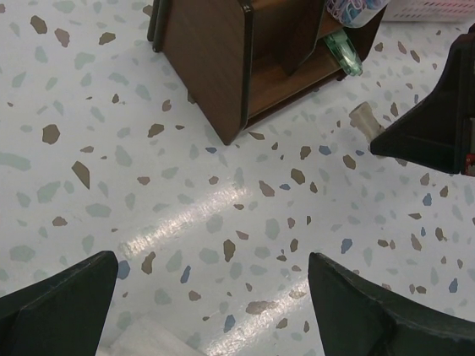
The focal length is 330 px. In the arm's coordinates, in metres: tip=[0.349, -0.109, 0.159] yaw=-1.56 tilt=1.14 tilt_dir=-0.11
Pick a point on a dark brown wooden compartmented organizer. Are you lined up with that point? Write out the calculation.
Dark brown wooden compartmented organizer: at (247, 56)
Where the gripper would land, going straight down: (173, 278)
Offset right in the picture ≈ 0.034 m
Offset up in the picture ≈ 0.153 m
Picture right, in the arm's axes = (cos(yaw), sin(yaw)) = (cos(-1.56), sin(-1.56)) = (0.011, -1.000)
Picture up, in the arm's axes = (-sin(yaw), cos(yaw)) = (1.000, 0.011)
Move = offset right × picture right + offset up × picture up = 0.034 × (0.011, -1.000) + 0.153 × (1.000, 0.011) = (0.153, -0.032) m
Target = tip + move = (0.349, -0.109) + (0.153, -0.032) = (0.502, -0.141) m
Length of the move = √(0.153² + (-0.032)²) = 0.156 m
Lined up (within 0.02 m)? 0.156 ≥ 0.02, so no
